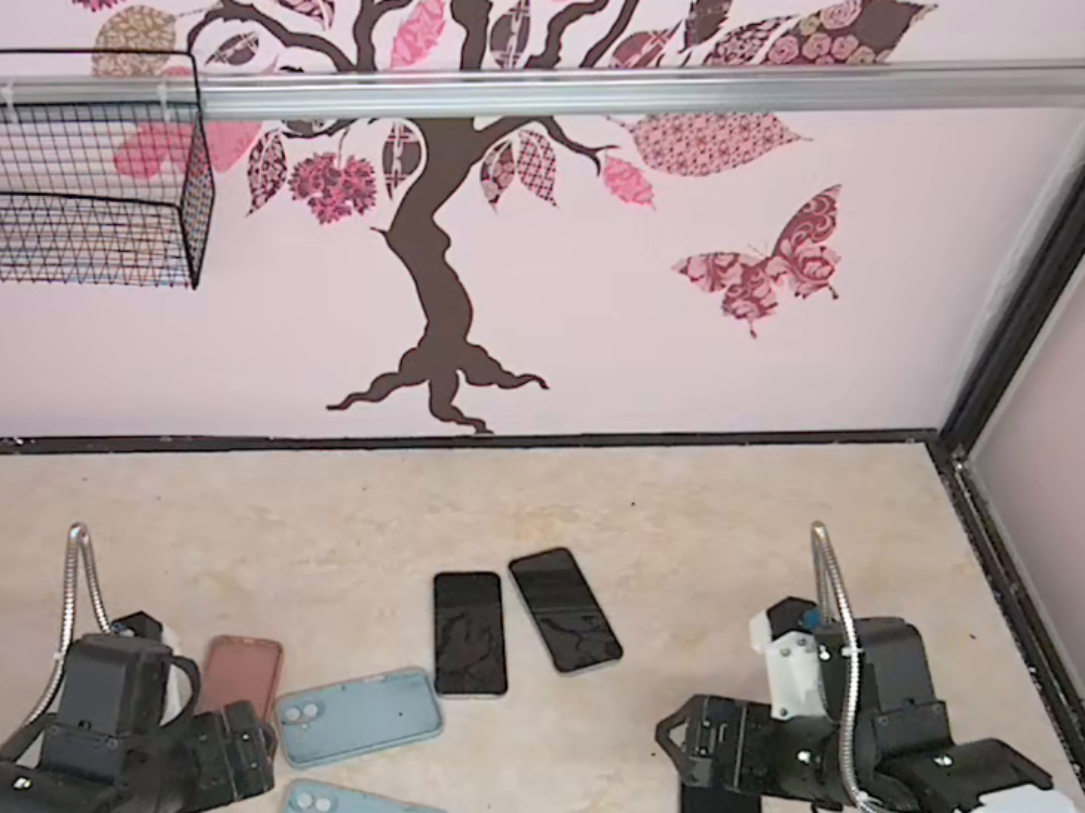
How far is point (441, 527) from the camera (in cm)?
116.3
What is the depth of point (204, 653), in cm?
105.2
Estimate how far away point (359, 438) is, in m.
1.261
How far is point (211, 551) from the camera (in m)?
1.133
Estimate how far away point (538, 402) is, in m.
1.246
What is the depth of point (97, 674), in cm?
63.8
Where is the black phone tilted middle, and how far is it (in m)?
(560, 600), 1.083 m
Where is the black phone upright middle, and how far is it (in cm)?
(466, 607), 109.2 cm
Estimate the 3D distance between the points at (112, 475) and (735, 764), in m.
0.763
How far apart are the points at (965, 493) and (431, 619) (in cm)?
66.1
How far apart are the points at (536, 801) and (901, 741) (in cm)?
35.2
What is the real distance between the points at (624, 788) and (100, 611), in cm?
50.0
